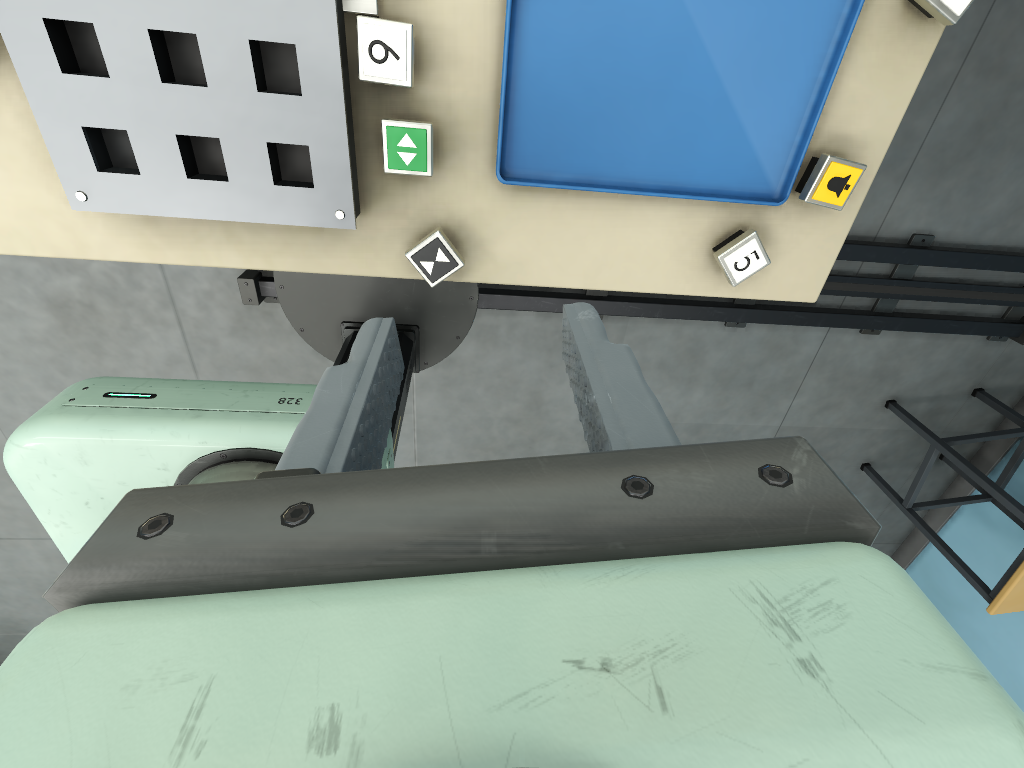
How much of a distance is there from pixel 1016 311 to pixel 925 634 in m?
1.967

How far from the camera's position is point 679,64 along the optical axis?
0.332 metres

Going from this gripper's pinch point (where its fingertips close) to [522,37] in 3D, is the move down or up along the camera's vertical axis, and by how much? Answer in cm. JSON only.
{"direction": "up", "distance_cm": 21.2}

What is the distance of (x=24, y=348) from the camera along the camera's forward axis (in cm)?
128.1

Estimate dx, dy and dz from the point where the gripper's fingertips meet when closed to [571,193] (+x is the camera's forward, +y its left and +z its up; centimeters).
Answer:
(21.6, -5.7, 13.4)

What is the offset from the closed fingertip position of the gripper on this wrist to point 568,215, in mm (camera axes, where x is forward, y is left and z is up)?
(225, -56, 120)

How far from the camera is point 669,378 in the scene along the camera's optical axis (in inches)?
57.73

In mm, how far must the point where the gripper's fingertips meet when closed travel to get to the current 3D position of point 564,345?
28

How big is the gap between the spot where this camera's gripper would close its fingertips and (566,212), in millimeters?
260

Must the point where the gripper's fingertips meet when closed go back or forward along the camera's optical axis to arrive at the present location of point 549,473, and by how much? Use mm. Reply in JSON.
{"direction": "back", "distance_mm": 88}

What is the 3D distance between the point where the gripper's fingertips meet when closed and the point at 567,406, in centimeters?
135.4

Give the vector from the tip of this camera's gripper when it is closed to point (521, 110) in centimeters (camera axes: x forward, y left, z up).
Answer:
(17.9, -1.7, 17.8)

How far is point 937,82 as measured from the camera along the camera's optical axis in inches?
41.92

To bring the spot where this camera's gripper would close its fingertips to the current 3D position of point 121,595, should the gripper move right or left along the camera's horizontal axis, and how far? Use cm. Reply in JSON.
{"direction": "left", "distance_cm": 4.0}

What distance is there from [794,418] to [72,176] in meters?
1.778

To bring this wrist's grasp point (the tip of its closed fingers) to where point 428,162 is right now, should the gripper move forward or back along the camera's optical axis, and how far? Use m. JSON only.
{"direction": "forward", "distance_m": 0.174}

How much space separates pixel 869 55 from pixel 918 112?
3.555ft

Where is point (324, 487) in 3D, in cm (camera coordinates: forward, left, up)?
(7.5, 2.9, -1.6)

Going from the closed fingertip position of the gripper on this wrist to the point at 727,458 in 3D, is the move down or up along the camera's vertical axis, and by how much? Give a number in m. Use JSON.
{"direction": "down", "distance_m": 0.028}

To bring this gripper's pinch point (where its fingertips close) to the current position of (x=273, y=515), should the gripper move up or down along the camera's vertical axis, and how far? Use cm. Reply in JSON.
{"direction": "down", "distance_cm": 3.5}
